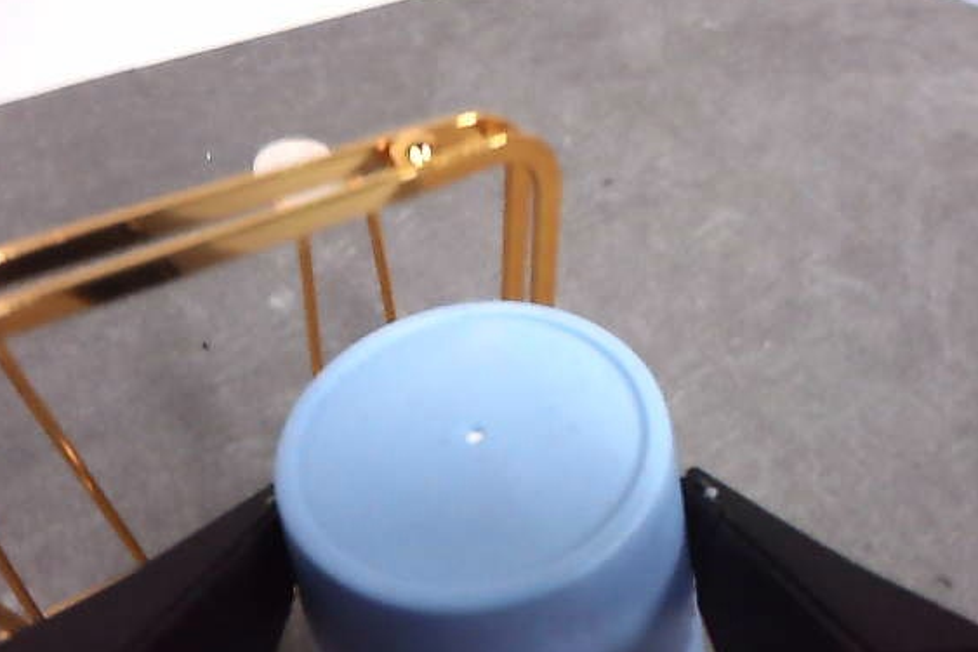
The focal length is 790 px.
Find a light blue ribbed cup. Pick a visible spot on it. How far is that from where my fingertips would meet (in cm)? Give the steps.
Where the fingertips would meet: pixel (491, 497), depth ≈ 13.3 cm
Light blue ribbed cup: pixel (476, 485), depth ≈ 9.7 cm
Ahead = object depth - fingertip depth = 9.7 - 13.3 = -3.6 cm
Right of the fingertips ≈ -0.2 cm
Down from the fingertips ≈ -0.9 cm
Distance = √(ahead² + right² + down²) = √((-3.6)² + (-0.2)² + (-0.9)²) = 3.7 cm
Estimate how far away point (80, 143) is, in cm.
47.1
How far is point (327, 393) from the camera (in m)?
0.113
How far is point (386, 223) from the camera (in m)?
0.413
